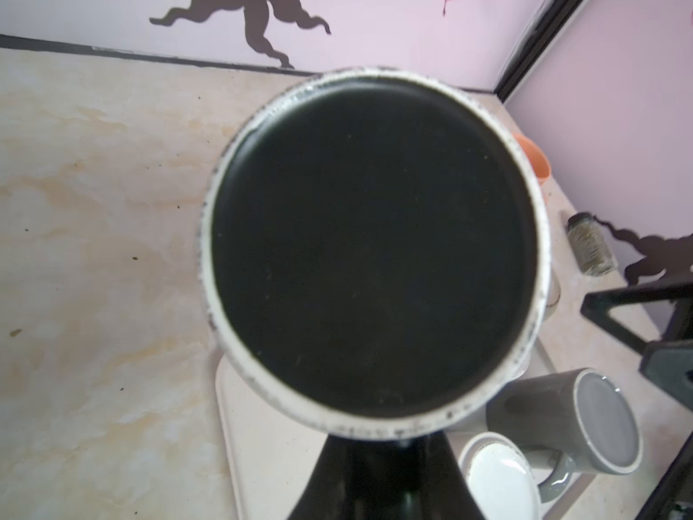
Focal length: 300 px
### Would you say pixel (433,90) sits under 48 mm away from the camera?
No

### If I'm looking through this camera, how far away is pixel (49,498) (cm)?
Maybe 23.3 cm.

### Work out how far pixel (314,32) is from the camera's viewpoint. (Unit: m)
Its depth is about 0.493 m.

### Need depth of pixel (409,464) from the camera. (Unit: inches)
Pixel (409,464) sits about 2.7 in away.

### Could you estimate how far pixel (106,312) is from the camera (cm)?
Somewhere near 28.6 cm.

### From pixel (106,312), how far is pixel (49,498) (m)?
Roughly 0.119 m.

